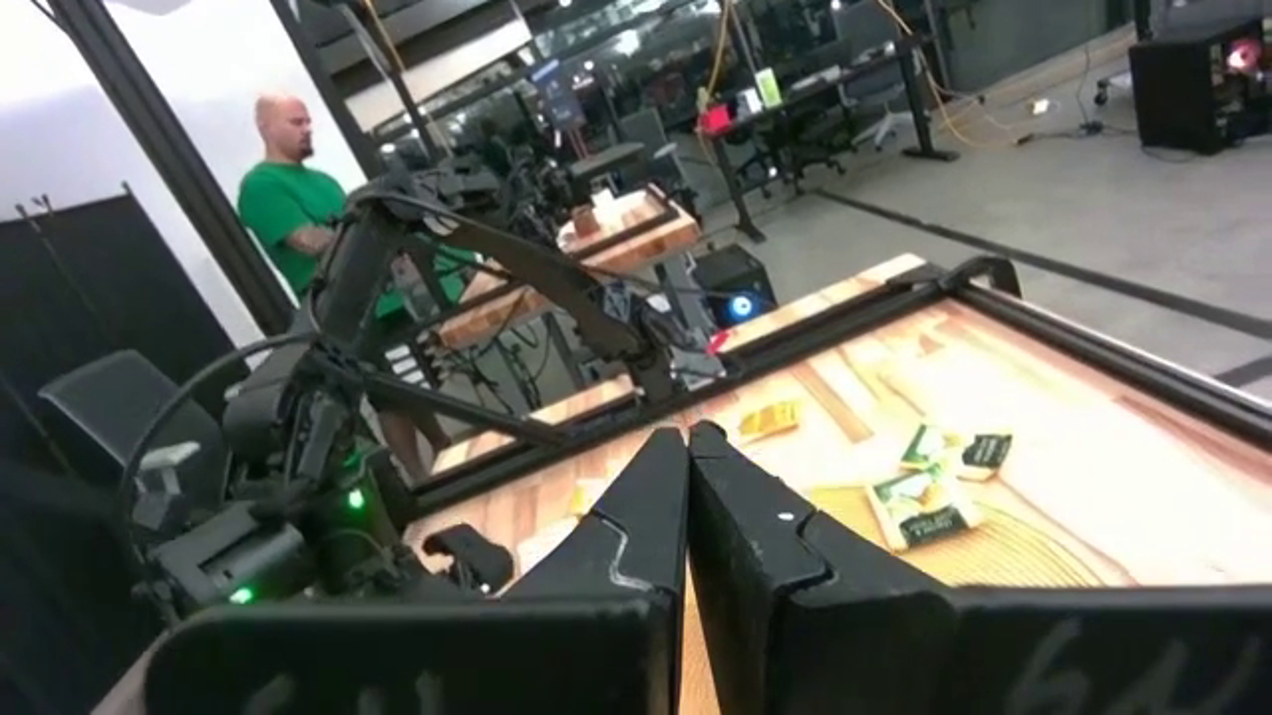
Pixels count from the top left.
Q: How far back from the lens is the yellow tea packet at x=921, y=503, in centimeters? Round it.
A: It's roughly 48 centimeters from the lens.
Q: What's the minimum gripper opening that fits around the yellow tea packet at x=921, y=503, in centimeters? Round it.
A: I'd put it at 6 centimeters.
